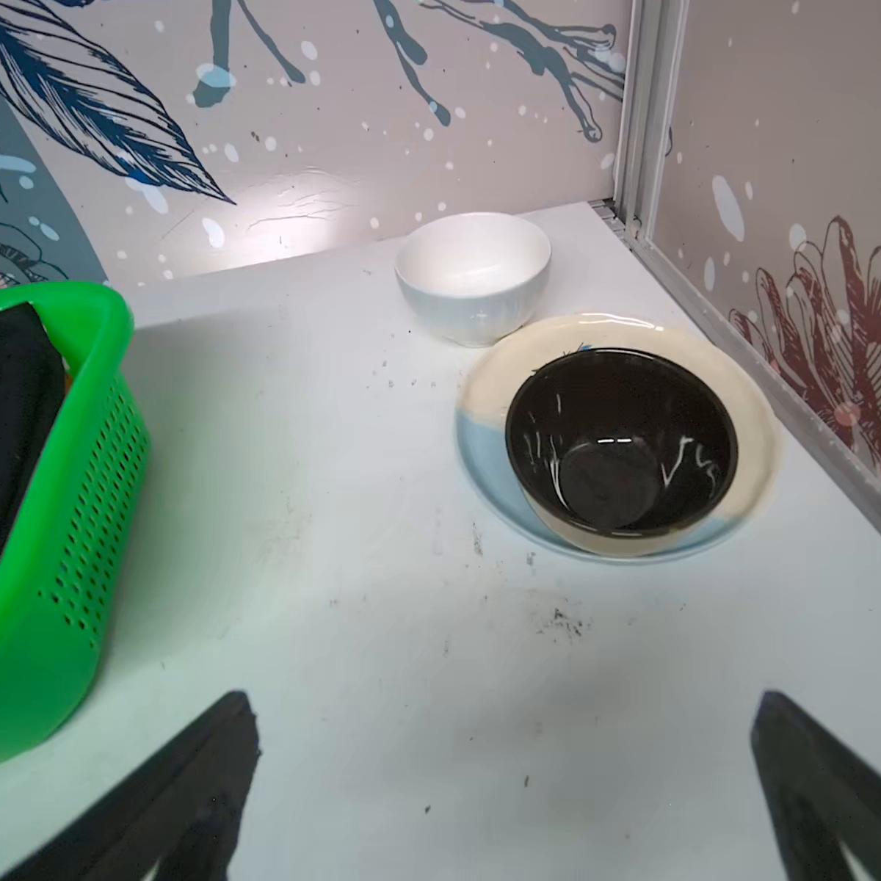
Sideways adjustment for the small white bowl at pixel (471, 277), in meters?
0.027 left
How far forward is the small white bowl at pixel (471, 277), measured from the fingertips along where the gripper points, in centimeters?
38.6
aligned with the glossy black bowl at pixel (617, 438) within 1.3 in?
No.
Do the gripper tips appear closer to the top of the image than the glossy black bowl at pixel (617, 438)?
No.
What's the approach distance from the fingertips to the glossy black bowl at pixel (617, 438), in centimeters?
20.2
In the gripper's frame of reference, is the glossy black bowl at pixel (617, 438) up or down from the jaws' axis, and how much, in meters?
0.044 down
